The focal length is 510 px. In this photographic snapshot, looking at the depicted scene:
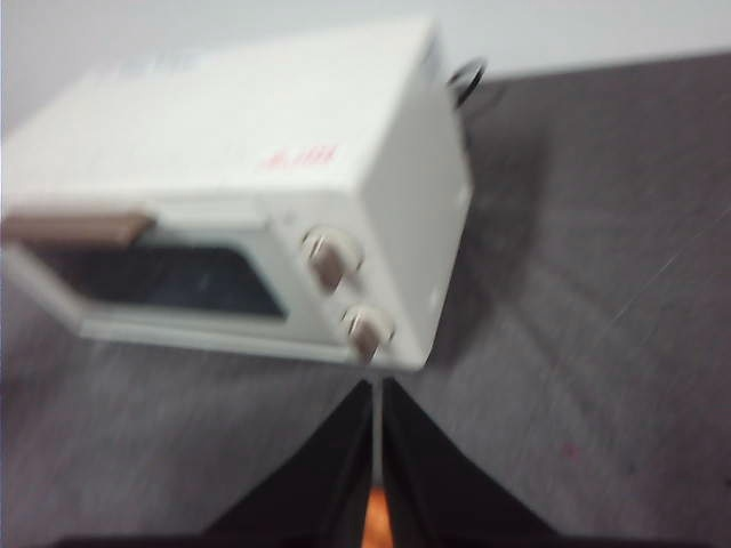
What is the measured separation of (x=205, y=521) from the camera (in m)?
0.374

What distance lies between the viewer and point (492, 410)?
0.372 metres

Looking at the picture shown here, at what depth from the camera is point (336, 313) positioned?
1.146 ft

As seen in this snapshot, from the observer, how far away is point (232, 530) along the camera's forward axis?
2.65 inches

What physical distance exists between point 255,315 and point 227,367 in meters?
0.096

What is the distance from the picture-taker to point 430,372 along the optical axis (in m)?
0.407

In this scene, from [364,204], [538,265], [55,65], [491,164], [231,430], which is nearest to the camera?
[364,204]

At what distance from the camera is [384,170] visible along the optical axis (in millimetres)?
287

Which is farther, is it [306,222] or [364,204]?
[306,222]

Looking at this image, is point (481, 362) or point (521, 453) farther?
point (481, 362)

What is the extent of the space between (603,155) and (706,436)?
303 millimetres

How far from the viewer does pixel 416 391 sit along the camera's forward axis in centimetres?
39.9

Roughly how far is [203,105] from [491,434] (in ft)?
1.021

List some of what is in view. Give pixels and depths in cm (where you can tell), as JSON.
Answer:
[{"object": "black cable", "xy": [470, 81]}, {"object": "bread", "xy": [377, 520], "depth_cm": 31.6}]

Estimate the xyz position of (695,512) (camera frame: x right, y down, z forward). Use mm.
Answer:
(185, 138, 296)

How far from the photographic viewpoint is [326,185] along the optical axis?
10.35 inches

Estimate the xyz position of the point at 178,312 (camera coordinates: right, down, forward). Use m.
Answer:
(-0.167, 0.034, 0.440)

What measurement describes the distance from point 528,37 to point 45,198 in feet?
1.885
